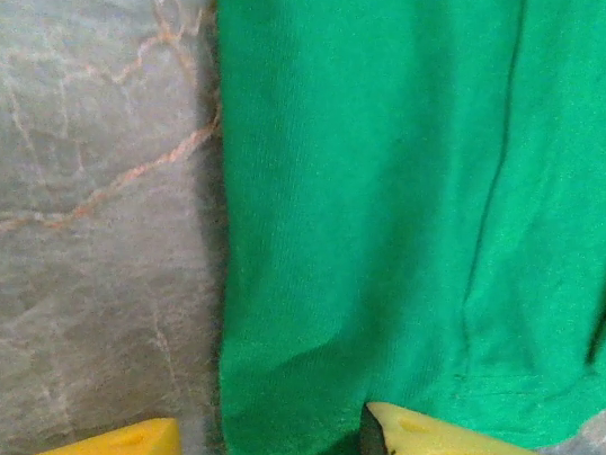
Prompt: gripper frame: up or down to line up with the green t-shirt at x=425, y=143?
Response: up

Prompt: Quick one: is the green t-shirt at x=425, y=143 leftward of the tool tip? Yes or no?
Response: no

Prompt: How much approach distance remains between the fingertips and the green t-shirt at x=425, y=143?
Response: 46 mm

